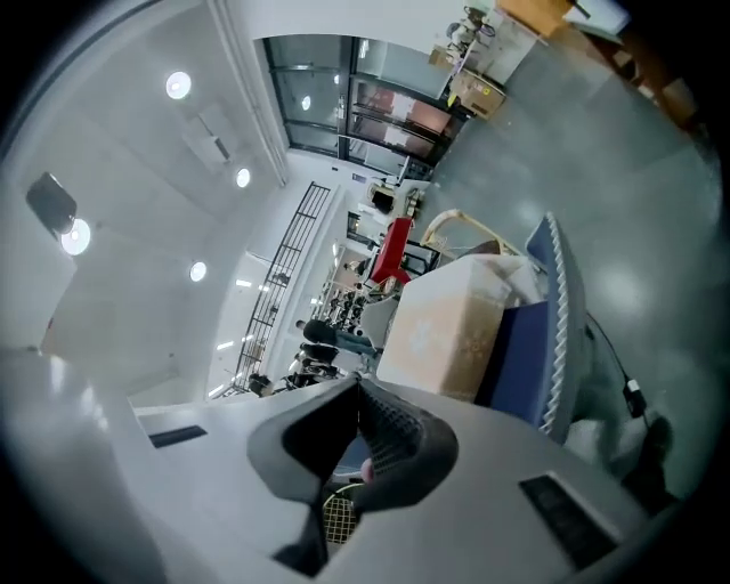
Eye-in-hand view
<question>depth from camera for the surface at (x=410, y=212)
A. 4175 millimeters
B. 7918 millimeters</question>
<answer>A</answer>
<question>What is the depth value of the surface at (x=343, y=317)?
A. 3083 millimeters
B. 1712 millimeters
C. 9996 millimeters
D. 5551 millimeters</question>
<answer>D</answer>
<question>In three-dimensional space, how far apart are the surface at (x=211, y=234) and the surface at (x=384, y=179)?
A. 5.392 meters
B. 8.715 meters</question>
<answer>A</answer>
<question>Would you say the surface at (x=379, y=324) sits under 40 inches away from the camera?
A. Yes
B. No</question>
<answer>B</answer>
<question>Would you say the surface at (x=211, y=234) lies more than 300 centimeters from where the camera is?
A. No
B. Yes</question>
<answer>B</answer>
